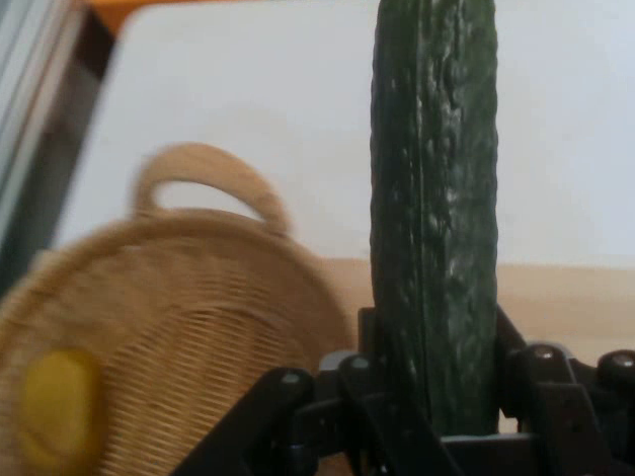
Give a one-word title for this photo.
Cucumber
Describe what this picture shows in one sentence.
A black gripper holds a long dark green cucumber upright in the view, with a woven basket containing a yellow object blurred behind it.
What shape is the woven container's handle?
The handle is a curved arch.
I'd like to know the distance between the yellow fruit @ (58, 404) and the cucumber @ (435, 209).
32.8cm
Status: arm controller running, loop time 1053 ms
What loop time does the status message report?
1053 ms
distance camera the yellow fruit @ (58, 404)
38.7cm
